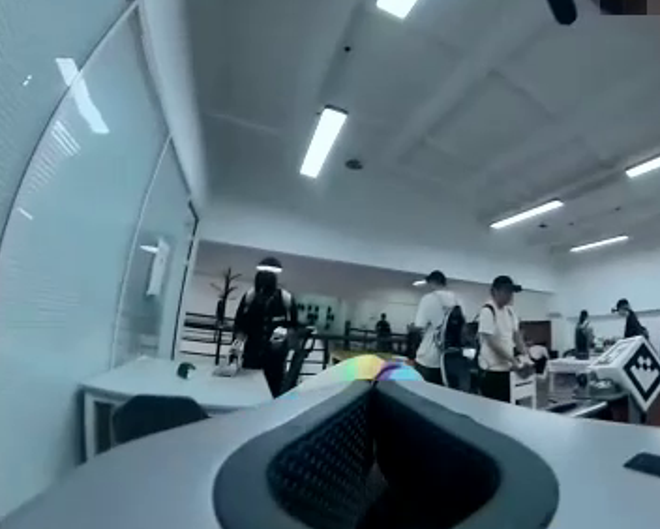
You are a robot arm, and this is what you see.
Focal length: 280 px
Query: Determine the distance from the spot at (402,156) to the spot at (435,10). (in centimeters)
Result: 223.3cm
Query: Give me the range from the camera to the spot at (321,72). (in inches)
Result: 98.6in
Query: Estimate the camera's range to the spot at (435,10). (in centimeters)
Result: 176.1cm
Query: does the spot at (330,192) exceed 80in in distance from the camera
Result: yes
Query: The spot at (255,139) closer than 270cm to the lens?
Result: no
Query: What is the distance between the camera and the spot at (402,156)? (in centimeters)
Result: 391.2cm
